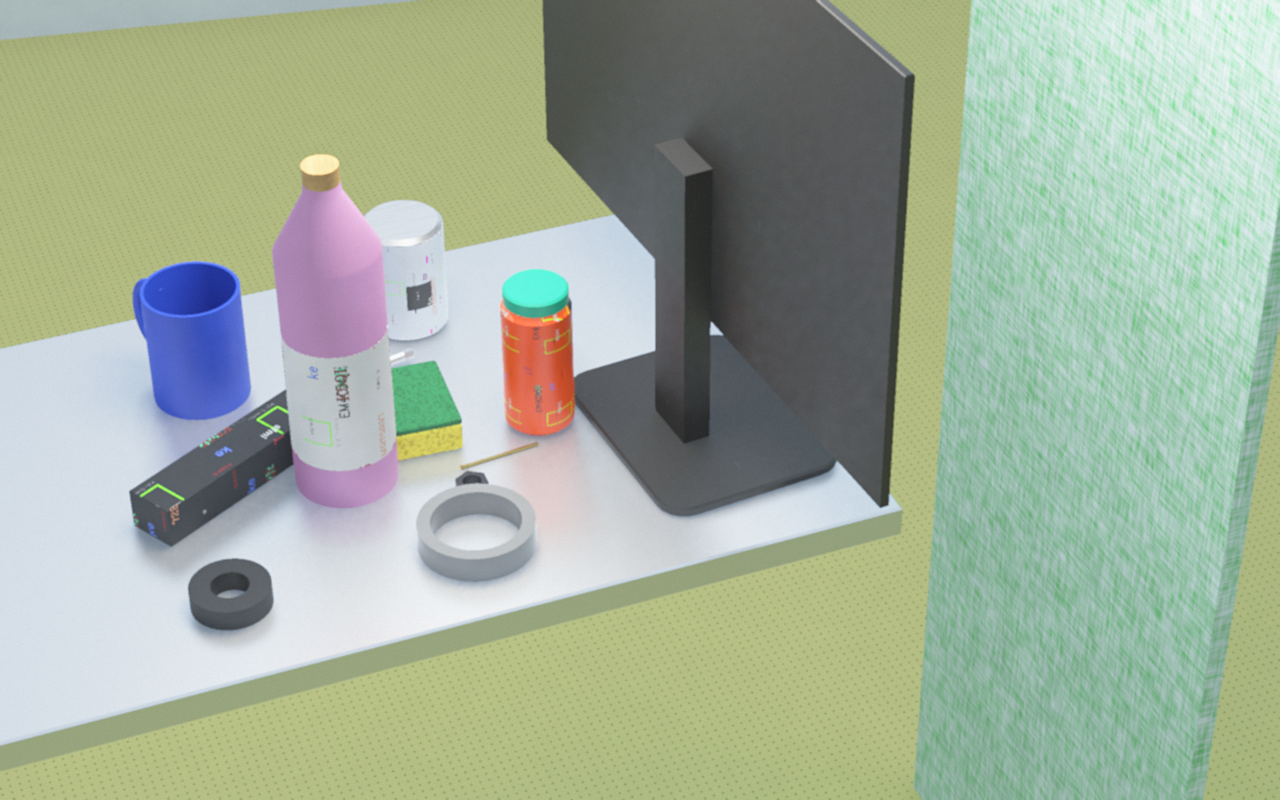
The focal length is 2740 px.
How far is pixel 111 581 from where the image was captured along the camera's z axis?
2.229 m

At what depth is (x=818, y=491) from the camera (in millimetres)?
2318

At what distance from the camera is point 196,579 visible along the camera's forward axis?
2.201 meters

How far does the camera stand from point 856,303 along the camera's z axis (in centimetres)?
203.5

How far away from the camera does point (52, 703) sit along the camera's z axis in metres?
2.112

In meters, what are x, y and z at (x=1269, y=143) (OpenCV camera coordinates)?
(0.516, -0.210, 2.244)

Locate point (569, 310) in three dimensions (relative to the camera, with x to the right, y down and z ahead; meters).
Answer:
(-0.060, -0.076, 2.324)

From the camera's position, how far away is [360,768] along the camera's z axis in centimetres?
337.5

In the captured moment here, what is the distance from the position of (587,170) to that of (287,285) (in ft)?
1.252

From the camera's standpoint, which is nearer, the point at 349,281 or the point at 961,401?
the point at 349,281

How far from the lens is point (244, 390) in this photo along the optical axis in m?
2.419

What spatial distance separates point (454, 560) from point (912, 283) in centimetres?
211.3

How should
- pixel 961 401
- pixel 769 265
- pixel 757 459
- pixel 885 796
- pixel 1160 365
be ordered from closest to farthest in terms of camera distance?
1. pixel 769 265
2. pixel 757 459
3. pixel 1160 365
4. pixel 961 401
5. pixel 885 796

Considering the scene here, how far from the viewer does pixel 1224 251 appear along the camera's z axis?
2.351 meters

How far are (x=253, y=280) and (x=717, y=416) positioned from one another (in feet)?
6.506

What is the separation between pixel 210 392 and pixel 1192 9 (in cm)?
90.5

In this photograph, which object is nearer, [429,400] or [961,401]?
[429,400]

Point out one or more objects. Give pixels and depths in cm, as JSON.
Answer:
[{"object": "bottle", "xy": [335, 345], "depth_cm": 220.4}]
